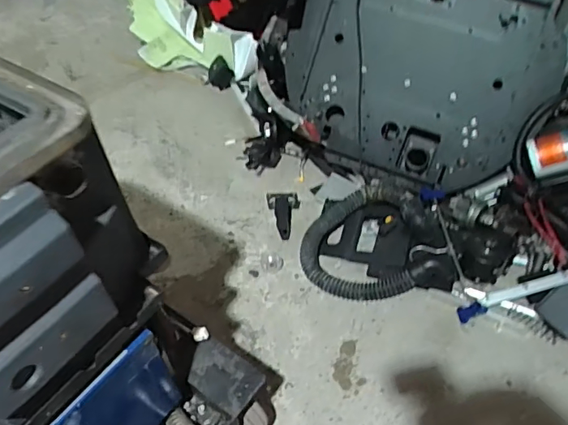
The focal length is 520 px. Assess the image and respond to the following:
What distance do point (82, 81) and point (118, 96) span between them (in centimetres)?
15.3

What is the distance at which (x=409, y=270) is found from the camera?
0.95 meters

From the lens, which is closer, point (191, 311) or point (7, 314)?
point (7, 314)

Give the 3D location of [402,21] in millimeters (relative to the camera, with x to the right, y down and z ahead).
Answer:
(235, -380, 1036)

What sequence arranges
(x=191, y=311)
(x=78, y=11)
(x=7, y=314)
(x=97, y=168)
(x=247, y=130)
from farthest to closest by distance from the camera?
1. (x=78, y=11)
2. (x=247, y=130)
3. (x=191, y=311)
4. (x=97, y=168)
5. (x=7, y=314)

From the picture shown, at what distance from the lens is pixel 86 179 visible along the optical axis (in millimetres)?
510

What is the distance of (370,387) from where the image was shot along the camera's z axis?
892 millimetres

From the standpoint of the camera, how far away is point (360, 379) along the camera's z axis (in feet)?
2.96

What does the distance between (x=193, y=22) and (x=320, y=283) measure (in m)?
0.88

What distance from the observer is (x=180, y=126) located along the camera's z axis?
135.6cm

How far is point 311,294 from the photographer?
1018mm

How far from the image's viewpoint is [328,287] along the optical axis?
1.01 meters

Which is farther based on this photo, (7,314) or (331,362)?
(331,362)

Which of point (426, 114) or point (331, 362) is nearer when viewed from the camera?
point (331, 362)

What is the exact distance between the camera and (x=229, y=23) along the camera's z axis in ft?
4.66

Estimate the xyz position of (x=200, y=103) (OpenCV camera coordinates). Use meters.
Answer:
(-0.228, -0.296, 1.412)

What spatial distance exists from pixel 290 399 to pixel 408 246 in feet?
1.16

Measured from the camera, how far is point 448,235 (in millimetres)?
1000

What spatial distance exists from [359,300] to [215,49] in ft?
2.68

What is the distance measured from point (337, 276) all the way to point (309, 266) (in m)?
0.06

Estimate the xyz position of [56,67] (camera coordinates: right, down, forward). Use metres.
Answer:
(-0.685, -0.436, 1.570)

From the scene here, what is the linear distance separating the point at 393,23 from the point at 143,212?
669 mm

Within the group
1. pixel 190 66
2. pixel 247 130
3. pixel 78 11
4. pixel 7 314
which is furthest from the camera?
pixel 78 11
